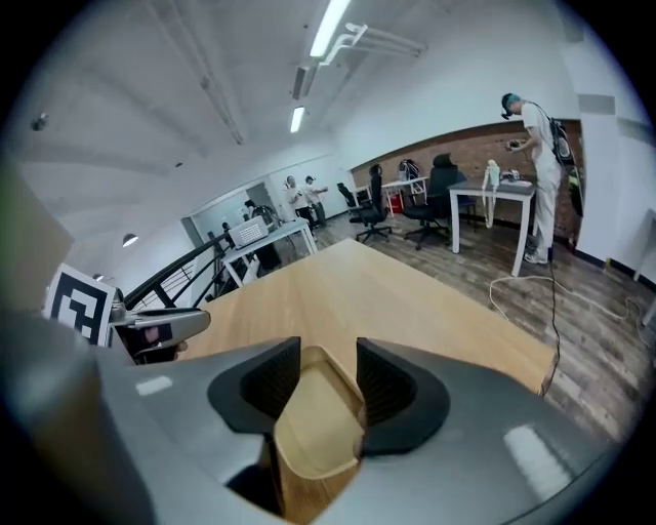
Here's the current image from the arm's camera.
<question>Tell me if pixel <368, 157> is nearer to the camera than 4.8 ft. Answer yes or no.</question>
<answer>No.</answer>
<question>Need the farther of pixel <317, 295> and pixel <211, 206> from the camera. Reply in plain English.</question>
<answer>Farther: pixel <211, 206></answer>
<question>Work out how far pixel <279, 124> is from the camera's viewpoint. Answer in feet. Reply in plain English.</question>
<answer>The depth is 11.0 ft.</answer>
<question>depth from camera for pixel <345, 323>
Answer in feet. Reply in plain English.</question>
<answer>Looks like 1.0 ft.</answer>
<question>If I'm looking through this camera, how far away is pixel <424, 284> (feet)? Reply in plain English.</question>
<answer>I'd say 1.0 ft.</answer>
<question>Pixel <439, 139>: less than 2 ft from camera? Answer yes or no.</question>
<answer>No.</answer>
